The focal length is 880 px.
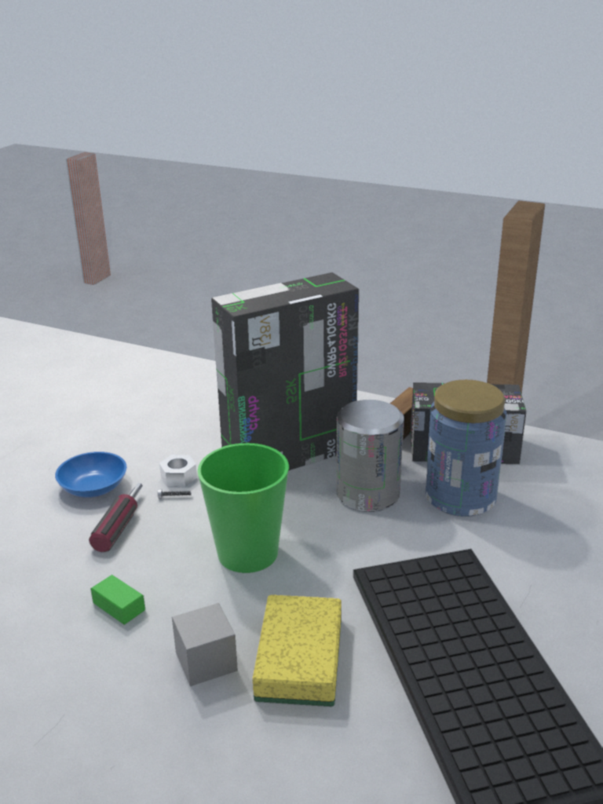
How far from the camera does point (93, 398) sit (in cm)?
124.7

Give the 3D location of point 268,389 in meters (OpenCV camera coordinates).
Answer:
(-0.038, -0.015, 1.011)

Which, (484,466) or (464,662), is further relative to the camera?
(484,466)

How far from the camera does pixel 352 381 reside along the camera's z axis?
106.7cm

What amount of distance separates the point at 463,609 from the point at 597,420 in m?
2.336

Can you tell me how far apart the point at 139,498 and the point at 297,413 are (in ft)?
0.690

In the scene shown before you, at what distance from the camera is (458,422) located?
937 millimetres

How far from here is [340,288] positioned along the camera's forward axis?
1012 mm

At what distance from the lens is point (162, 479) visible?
106.5 cm

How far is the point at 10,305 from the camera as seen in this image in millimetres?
3957

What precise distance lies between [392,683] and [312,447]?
362mm

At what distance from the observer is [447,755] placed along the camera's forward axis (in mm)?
700

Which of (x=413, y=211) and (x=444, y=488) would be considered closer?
(x=444, y=488)

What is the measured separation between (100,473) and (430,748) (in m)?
0.535

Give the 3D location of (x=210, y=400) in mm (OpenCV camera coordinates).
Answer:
(-127, -2, 1236)

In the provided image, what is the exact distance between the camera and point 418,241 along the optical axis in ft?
15.195
